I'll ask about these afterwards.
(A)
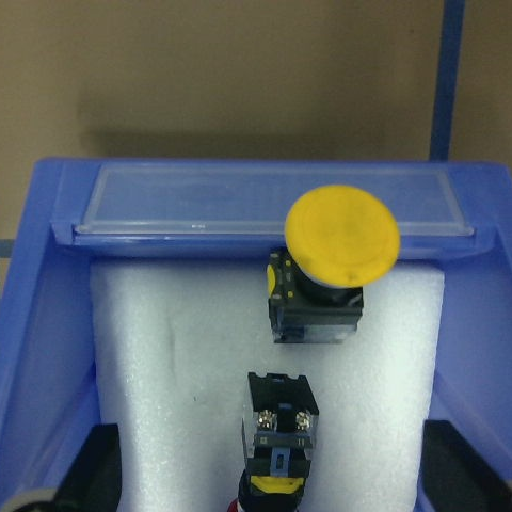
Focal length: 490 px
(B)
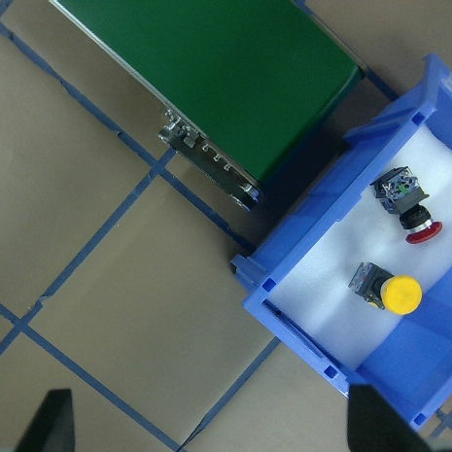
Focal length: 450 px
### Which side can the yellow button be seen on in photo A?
right

